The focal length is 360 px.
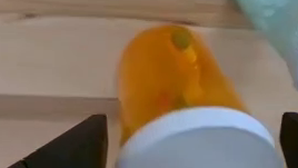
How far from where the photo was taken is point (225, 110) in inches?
3.43

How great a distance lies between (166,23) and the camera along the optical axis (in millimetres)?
139

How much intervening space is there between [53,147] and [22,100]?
0.249 feet

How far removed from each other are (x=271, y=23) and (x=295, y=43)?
0.80 inches

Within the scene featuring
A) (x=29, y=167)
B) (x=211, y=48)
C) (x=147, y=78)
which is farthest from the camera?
(x=211, y=48)

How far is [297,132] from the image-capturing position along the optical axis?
0.093 metres

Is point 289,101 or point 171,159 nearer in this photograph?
point 171,159

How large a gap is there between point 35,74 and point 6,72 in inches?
0.43

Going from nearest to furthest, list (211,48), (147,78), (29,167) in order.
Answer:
(29,167) < (147,78) < (211,48)

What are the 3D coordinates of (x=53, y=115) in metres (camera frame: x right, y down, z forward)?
(-0.040, 0.013, 0.157)

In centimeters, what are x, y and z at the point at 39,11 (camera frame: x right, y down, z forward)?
(-4.0, -2.6, 13.2)

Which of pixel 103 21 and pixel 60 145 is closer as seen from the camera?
pixel 60 145

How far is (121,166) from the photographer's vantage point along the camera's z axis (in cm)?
8.9

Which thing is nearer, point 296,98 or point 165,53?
point 165,53

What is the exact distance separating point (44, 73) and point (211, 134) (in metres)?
0.084

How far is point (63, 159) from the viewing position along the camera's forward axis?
0.076m

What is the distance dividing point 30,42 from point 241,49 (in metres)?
0.085

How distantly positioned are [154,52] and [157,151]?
5.2 cm

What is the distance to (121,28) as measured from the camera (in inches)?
5.46

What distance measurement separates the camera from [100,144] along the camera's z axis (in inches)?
3.76

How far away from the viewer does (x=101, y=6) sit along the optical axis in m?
0.133

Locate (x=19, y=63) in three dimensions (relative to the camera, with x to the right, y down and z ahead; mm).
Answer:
(-50, -8, 142)

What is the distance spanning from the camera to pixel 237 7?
0.139 metres
